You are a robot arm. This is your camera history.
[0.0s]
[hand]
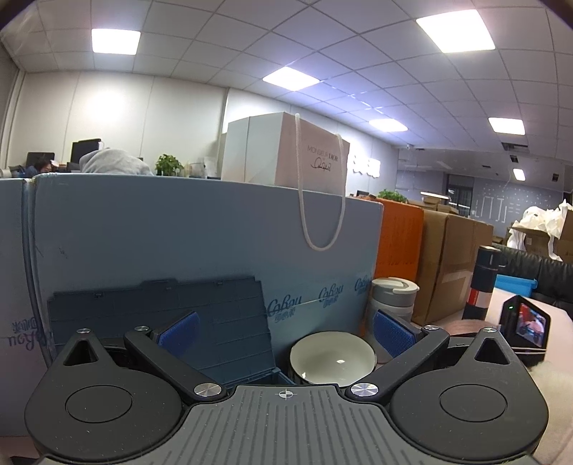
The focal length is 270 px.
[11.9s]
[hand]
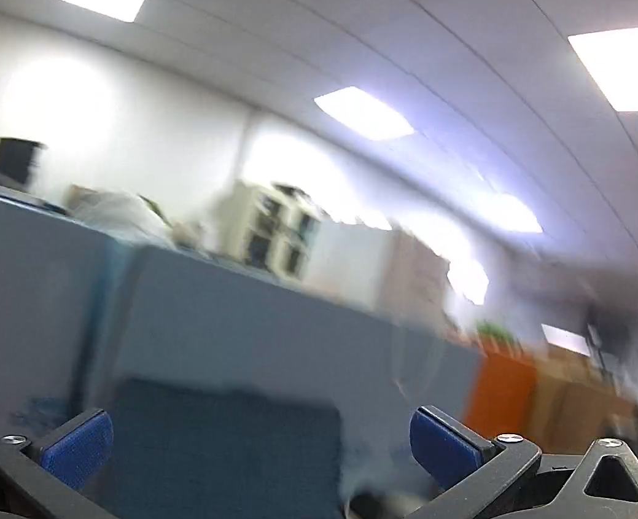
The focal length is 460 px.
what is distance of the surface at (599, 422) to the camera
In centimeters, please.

73.2 cm

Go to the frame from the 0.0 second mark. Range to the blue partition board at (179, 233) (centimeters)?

21.1 cm

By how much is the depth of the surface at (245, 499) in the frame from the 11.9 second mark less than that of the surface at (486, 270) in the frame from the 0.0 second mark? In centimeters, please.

19.8 cm

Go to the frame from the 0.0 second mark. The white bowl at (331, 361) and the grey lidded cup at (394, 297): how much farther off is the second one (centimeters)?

6.5 cm

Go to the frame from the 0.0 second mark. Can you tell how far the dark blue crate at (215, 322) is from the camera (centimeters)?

22.9 cm

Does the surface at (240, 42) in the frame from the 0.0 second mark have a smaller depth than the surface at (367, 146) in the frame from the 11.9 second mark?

yes

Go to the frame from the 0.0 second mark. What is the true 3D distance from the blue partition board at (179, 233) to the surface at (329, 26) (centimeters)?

255.7 cm

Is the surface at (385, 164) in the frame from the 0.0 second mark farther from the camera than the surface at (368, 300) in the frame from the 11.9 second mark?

yes

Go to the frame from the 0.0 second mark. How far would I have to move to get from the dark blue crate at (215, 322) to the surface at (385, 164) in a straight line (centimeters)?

600.7 cm

